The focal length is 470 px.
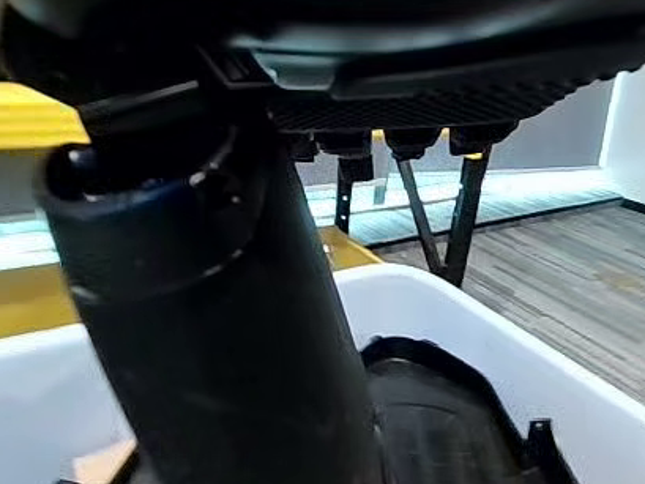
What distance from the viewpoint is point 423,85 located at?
0.06 meters

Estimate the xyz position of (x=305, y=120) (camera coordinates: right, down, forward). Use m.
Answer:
(-0.002, -0.017, 0.069)

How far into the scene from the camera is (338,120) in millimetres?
71

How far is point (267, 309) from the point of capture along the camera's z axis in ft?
0.22

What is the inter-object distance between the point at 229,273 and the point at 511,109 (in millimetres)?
50

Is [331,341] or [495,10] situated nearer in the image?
[495,10]

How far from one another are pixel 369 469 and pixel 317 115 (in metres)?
0.06

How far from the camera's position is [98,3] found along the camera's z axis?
2.10 inches

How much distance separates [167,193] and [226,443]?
1.43 inches

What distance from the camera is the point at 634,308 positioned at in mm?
1322

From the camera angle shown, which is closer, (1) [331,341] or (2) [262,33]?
(2) [262,33]

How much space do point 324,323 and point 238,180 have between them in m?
0.03

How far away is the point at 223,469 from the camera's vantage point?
0.07m

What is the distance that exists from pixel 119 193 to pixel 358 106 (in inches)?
1.32

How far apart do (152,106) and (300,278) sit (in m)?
0.03

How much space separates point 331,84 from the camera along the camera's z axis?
6.2 cm

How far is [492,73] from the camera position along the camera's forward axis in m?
0.06

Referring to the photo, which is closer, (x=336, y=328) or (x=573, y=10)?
(x=573, y=10)

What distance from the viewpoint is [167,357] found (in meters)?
0.06

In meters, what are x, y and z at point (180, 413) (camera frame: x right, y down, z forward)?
(-0.019, 0.023, 0.066)

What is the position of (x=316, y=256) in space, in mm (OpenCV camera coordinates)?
(-1, 2, 74)
